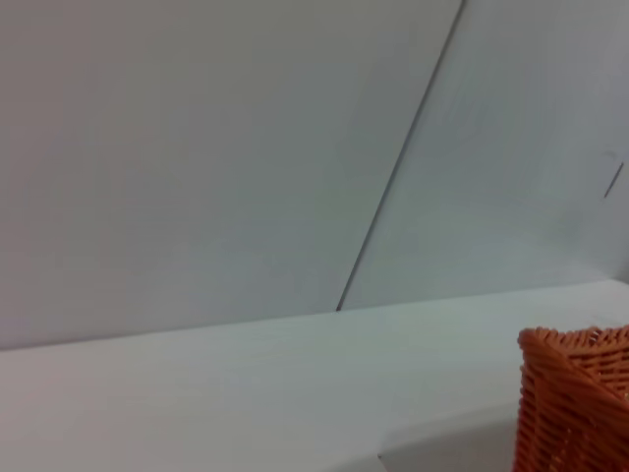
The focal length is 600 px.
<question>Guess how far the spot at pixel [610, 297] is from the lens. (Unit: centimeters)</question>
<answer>76.1 cm</answer>
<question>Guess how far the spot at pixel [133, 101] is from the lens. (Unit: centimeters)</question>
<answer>27.1 cm</answer>
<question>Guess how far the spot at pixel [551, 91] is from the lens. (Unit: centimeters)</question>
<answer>49.0 cm</answer>
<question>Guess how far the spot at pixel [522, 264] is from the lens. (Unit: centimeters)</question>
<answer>63.0 cm</answer>
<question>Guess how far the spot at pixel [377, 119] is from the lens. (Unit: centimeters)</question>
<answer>37.6 cm</answer>
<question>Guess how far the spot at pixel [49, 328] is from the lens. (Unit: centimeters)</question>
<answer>30.2 cm</answer>
